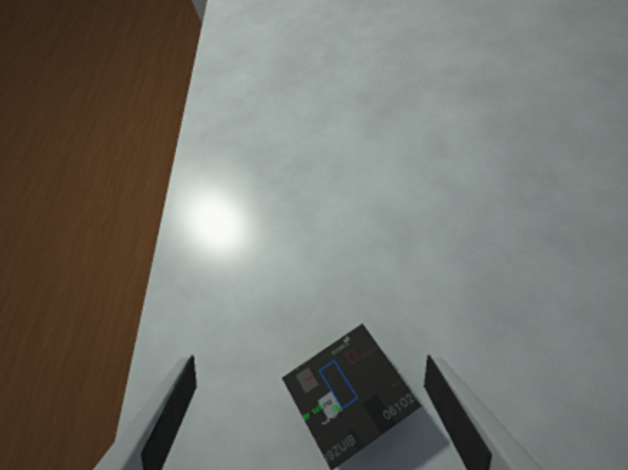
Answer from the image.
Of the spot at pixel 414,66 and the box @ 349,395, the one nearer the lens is the box @ 349,395.
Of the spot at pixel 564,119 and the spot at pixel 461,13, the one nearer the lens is the spot at pixel 564,119.
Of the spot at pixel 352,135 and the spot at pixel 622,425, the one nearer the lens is the spot at pixel 622,425.
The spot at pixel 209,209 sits 31.4cm from the camera.
